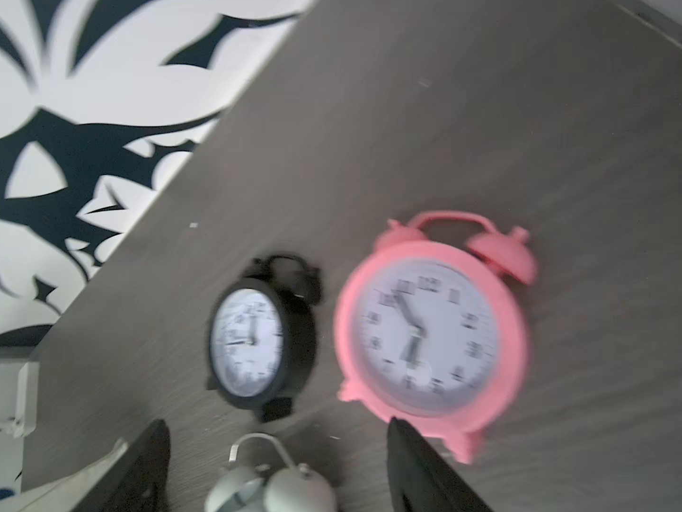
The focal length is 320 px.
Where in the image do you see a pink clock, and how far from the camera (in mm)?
(429, 331), 200 mm

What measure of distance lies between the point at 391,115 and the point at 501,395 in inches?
8.18

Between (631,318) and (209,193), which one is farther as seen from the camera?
(209,193)

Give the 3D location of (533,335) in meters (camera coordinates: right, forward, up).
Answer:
(0.107, 0.204, -0.042)

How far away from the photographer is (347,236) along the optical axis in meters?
0.279

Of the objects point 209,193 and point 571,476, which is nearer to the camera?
point 571,476

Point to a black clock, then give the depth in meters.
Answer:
(254, 340), 0.263 meters

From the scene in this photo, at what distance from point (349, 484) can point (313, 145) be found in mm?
277

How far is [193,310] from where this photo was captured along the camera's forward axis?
0.385m

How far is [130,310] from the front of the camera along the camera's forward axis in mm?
488

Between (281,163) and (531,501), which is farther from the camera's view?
(281,163)

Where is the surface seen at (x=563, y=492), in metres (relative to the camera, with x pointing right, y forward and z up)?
(0.111, 0.186, -0.112)

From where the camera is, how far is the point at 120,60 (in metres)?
0.340

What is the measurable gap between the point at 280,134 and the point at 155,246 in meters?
0.290

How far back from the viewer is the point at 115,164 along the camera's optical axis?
43.6 cm

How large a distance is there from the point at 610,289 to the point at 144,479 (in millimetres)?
222

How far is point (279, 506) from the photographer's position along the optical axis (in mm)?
210

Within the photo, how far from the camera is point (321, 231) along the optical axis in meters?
0.296

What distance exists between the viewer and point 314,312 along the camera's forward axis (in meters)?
0.281
